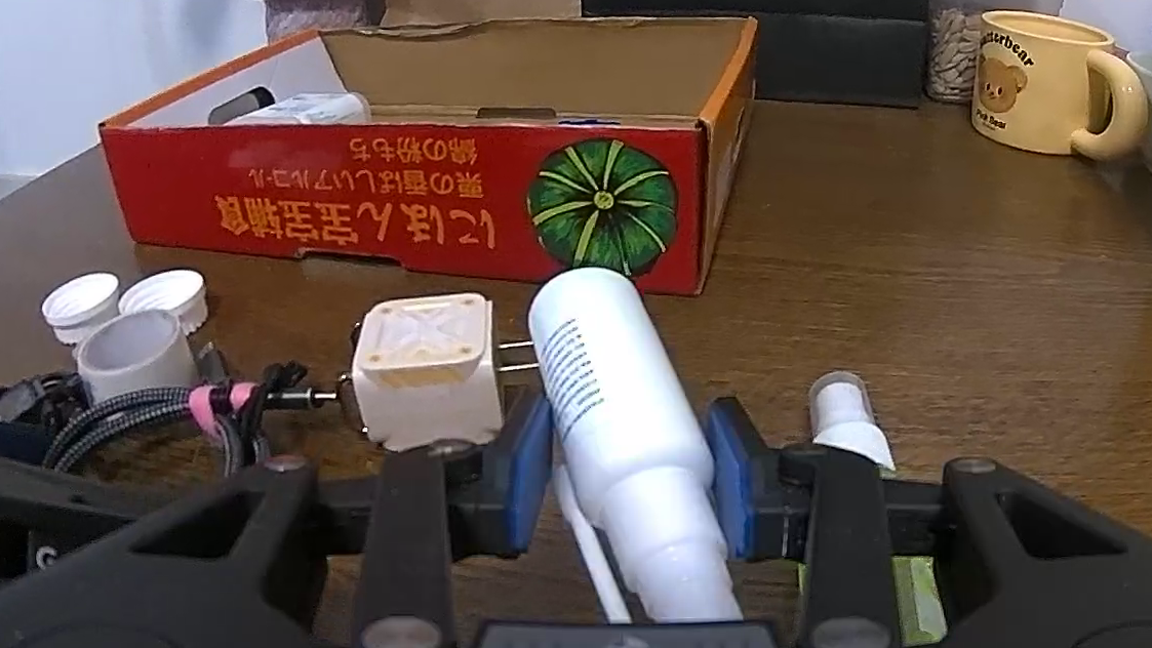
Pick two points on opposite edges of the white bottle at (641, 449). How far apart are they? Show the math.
Actual size ≈ 2.4 cm
Opposite edges: (570, 474), (700, 429)
Size in pixels = √((700 - 570)² + (474 - 429)²) = 138 px
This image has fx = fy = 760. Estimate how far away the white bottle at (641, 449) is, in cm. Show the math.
Depth = focal length · actual size / size in pixels = 760 · 2.4 / 138 = 13.2 cm
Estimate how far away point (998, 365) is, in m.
0.252
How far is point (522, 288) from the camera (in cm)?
31.7
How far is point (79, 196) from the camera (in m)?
0.456
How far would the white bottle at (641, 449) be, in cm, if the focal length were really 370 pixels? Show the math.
Depth = focal length · actual size / size in pixels = 370 · 2.4 / 138 = 6.4 cm
